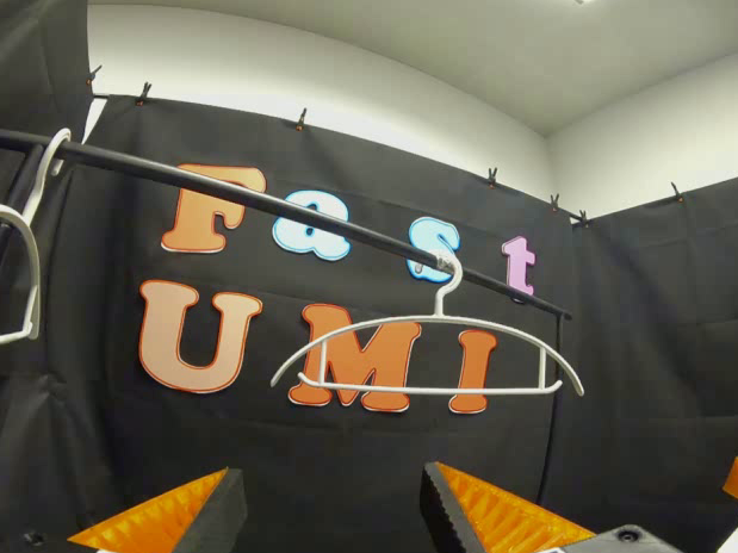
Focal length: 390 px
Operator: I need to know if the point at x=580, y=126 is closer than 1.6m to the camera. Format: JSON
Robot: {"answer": false}
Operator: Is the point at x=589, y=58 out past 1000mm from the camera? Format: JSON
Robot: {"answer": true}
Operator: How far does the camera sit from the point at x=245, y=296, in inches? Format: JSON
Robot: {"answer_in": 37.6}
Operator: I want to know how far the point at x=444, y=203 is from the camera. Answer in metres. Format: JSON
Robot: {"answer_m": 1.227}
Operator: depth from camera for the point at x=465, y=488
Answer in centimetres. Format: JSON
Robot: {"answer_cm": 12.9}
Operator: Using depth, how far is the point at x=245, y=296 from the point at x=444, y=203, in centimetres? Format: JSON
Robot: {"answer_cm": 71.7}
